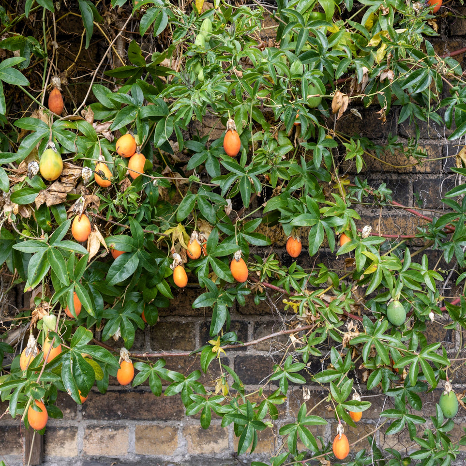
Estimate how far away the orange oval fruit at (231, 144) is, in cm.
92.8
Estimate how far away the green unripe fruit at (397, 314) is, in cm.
95.4
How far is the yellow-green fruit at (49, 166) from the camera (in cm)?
81.2
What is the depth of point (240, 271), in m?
0.959
